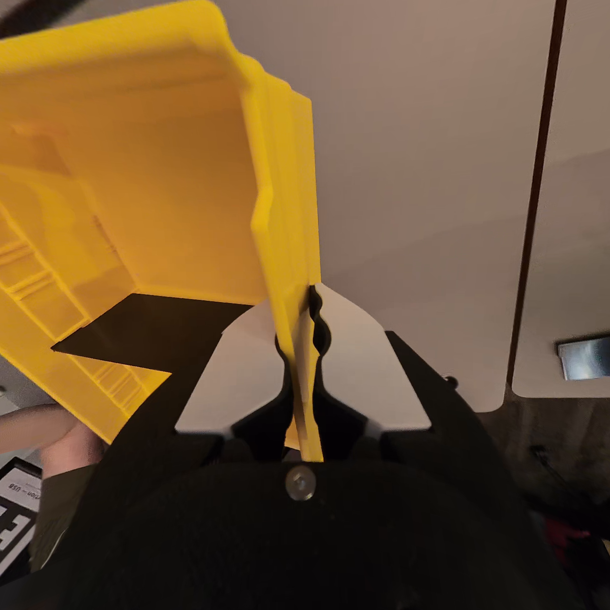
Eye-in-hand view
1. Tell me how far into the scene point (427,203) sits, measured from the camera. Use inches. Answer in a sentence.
The distance between the lens and point (427,203) is 10.5 inches.
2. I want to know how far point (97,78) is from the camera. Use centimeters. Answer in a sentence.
Point (97,78) sits 8.7 centimeters from the camera.
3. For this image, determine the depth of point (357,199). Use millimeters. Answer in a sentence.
The z-distance from the camera to point (357,199) is 278 millimeters.
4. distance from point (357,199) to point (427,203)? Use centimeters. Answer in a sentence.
A straight line from point (357,199) to point (427,203) would be 7.2 centimeters long.
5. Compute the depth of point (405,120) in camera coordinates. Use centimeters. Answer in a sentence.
The z-distance from the camera to point (405,120) is 23.5 centimeters.
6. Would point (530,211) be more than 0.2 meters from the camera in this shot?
yes
